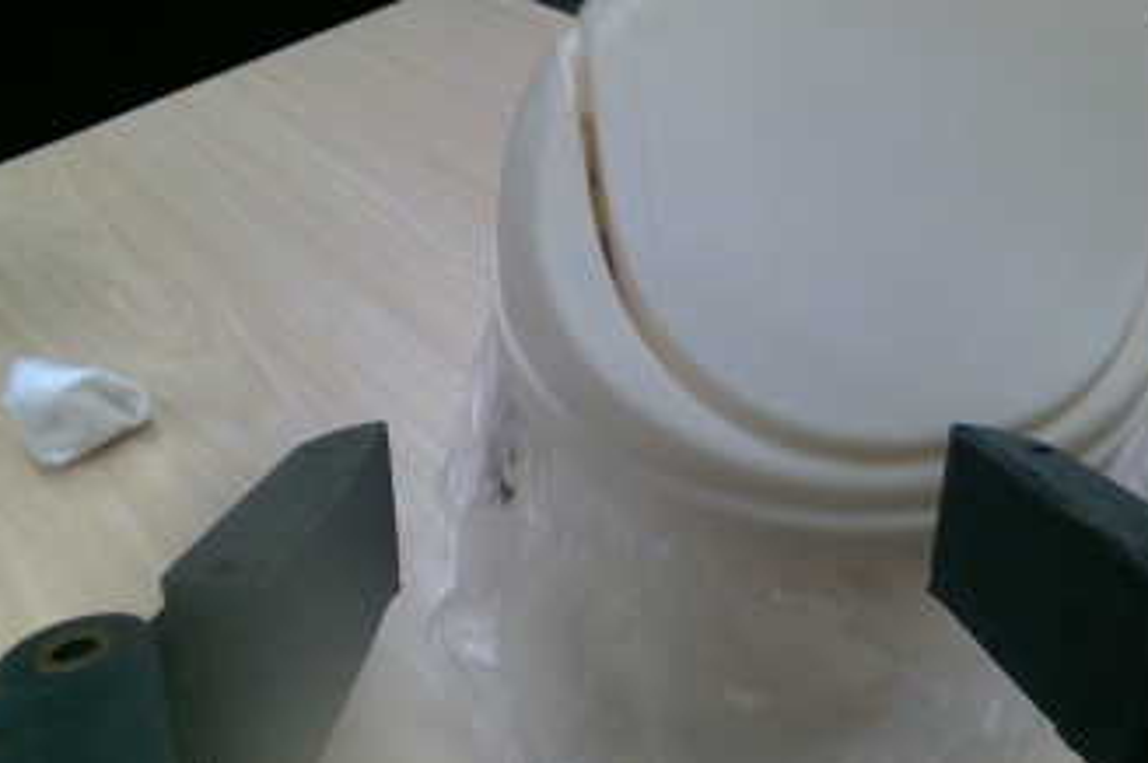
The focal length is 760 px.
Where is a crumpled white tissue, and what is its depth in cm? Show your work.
Location: (71, 407)
Endpoints: (55, 361), (100, 447)
Size in the image = √((100 - 55)² + (447 - 361)²) = 97 px
Real size ≈ 3.7 cm
Distance from the camera = focal length × real size / size in the image = 760 × 3.7 / 97 = 29.0 cm
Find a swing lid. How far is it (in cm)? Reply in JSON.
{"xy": [855, 264], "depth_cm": 12.3}
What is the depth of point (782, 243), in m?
0.123
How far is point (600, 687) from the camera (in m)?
0.175
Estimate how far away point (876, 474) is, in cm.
11.7
